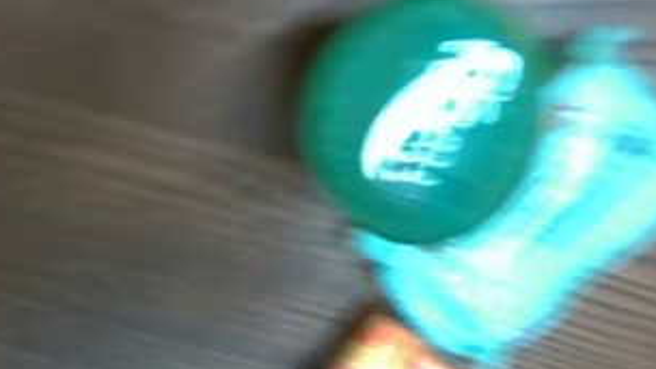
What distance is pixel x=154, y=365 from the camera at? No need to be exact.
roughly 27 cm

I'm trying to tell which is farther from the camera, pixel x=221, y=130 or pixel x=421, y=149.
pixel x=221, y=130

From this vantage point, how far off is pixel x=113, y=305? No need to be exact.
roughly 27 cm

